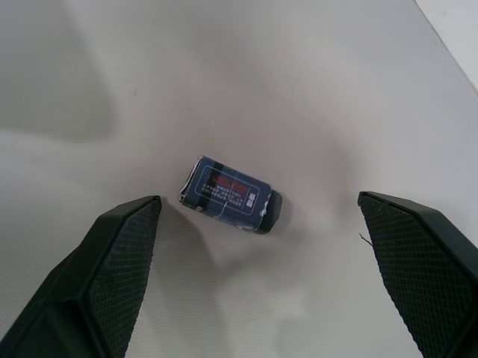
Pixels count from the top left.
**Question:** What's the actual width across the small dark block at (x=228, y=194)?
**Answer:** 0.018 metres

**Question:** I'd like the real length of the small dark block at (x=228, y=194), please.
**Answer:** 0.035 metres.

